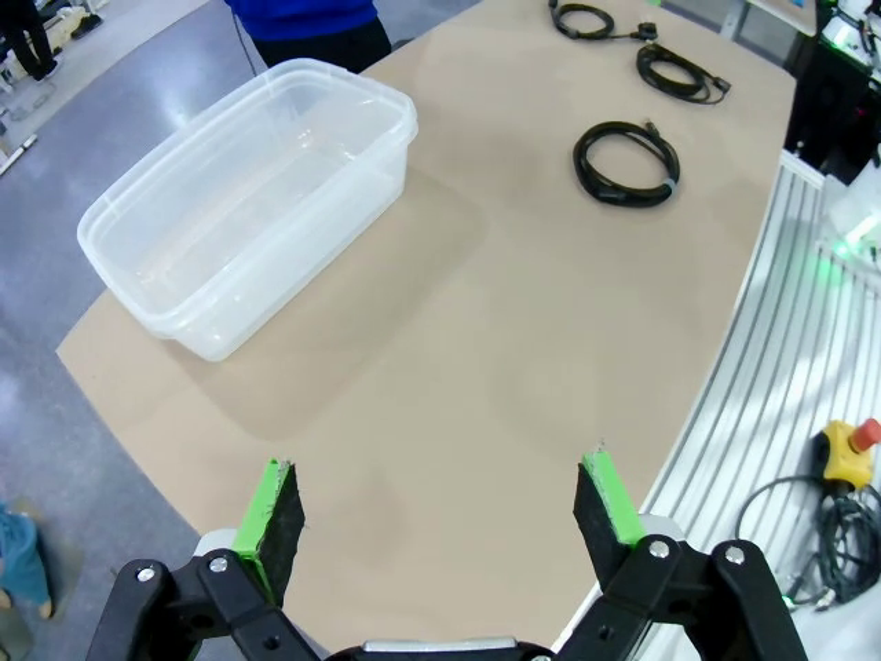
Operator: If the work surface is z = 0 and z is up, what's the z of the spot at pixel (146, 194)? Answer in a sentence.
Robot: Its height is 8.6 centimetres.
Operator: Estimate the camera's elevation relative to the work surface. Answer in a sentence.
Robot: The camera is at 41.6 centimetres.
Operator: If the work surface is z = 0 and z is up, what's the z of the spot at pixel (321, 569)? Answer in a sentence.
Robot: Its height is 0.0 centimetres.
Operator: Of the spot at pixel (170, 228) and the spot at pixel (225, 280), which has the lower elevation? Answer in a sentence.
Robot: The spot at pixel (170, 228) is lower.
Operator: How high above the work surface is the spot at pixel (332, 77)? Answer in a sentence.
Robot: Its height is 10.9 centimetres.
